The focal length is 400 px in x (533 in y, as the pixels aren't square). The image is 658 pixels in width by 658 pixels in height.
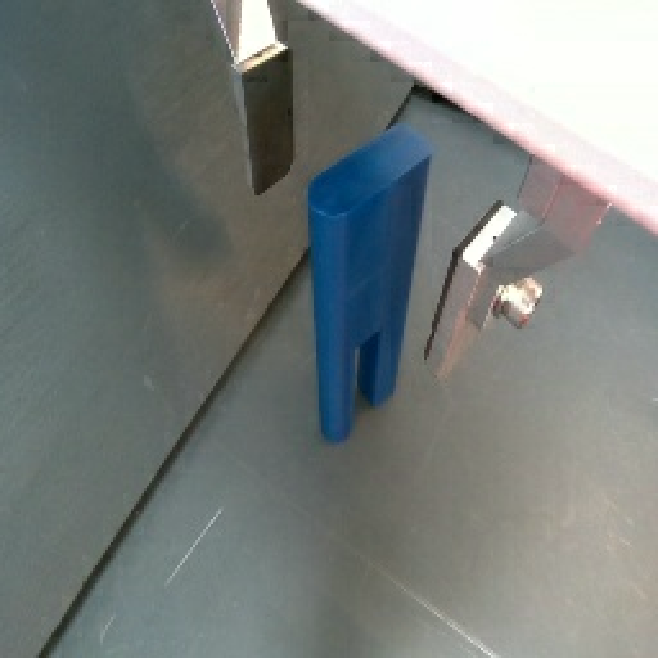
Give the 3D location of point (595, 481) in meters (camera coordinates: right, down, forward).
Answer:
(0.119, 0.049, 0.173)

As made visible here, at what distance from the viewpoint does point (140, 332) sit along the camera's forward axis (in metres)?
0.171

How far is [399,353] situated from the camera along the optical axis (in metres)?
0.176

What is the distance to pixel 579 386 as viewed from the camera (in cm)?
19.4

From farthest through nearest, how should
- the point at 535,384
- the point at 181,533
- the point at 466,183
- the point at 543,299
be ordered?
the point at 466,183 → the point at 543,299 → the point at 535,384 → the point at 181,533

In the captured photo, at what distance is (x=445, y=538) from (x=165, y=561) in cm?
11.5

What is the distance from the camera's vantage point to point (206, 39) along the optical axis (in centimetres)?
20.0

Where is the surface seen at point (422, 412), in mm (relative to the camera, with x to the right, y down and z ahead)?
(48, 29, 191)

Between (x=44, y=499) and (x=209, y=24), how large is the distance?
177 millimetres

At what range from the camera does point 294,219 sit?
0.743ft

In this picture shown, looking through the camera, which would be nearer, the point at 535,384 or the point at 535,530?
the point at 535,530

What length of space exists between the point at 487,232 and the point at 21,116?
0.168m

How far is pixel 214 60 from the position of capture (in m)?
0.202

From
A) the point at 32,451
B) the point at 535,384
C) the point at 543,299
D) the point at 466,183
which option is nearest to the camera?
the point at 32,451

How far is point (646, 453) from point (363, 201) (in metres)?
0.165

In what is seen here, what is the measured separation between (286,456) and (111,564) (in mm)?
78

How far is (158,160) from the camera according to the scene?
0.593 ft

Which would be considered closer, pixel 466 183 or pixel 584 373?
pixel 584 373

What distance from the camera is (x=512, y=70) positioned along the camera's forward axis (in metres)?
0.068

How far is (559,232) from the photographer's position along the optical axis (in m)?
0.090

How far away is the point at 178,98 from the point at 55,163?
59 mm

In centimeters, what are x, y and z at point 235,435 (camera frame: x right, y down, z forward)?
(-4.0, 3.7, 18.9)

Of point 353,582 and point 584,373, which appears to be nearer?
point 353,582
